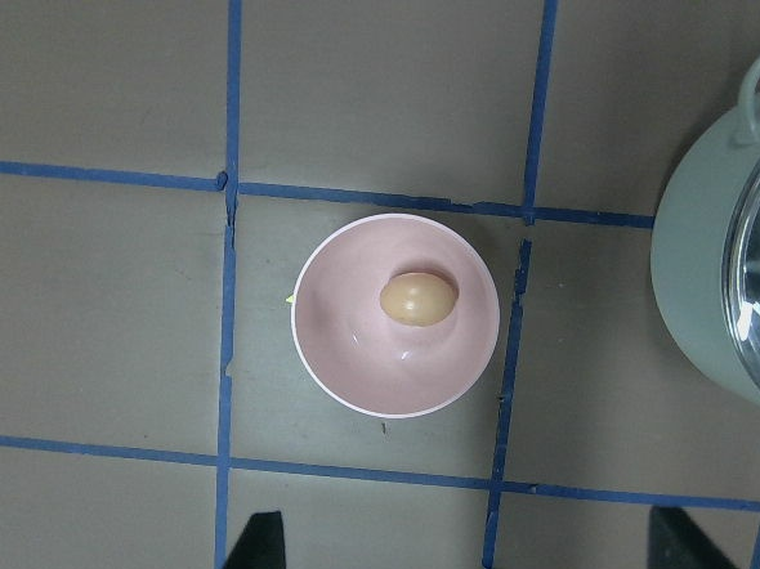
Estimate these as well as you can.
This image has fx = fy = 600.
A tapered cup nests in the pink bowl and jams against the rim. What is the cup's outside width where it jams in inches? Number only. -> 5.5
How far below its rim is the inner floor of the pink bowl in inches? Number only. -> 2.5
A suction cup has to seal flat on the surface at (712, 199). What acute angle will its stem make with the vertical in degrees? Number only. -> 86
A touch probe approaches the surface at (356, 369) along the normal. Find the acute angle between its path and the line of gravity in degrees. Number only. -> 70
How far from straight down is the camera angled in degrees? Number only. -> 10
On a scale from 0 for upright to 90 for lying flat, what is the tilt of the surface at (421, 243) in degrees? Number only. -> 36
